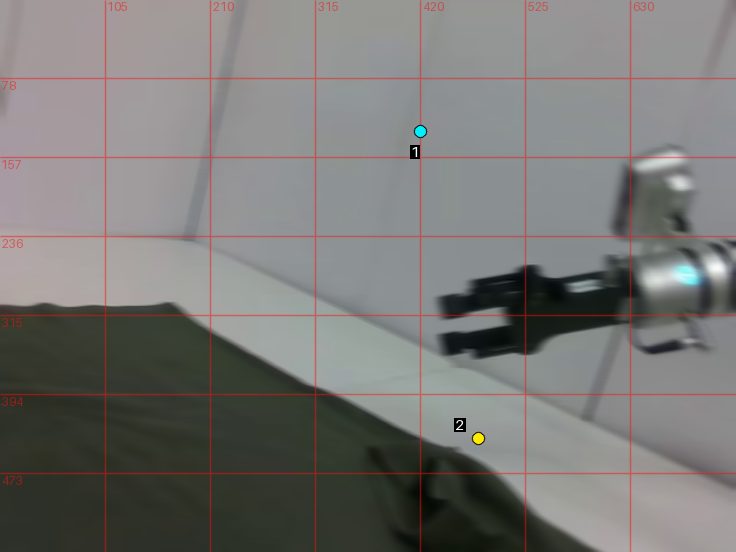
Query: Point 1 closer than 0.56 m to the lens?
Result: no
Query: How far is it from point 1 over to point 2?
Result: 0.479 m
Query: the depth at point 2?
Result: 0.716 m
